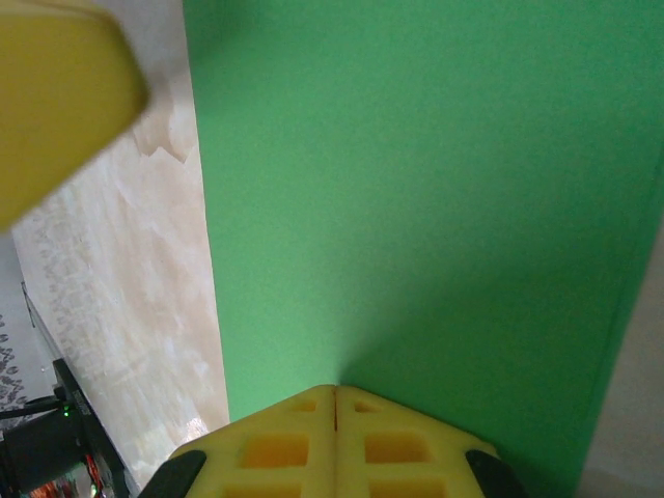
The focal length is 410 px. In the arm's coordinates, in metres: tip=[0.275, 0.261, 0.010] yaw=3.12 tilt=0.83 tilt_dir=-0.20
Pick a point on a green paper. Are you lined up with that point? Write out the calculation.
Green paper: pixel (432, 171)
Going straight down, the gripper lands at: (341, 403)
Offset right in the picture ≈ 0.020 m
Offset up in the picture ≈ 0.055 m
Picture right, in the arm's axes = (cos(yaw), sin(yaw)) = (cos(3.12), sin(3.12)) = (-1.000, 0.022)
Picture up, in the arm's axes = (-sin(yaw), cos(yaw)) = (-0.022, -1.000)
Move = offset right · picture right + offset up · picture up = 0.020 · (-1.000, 0.022) + 0.055 · (-0.022, -1.000) = (-0.021, -0.055) m
Target = tip + move = (0.275, 0.261) + (-0.021, -0.055) = (0.254, 0.206) m
Distance to move = √((-0.021)² + (-0.055)²) = 0.059 m
Lined up (within 0.02 m)? 0.059 ≥ 0.02, so no
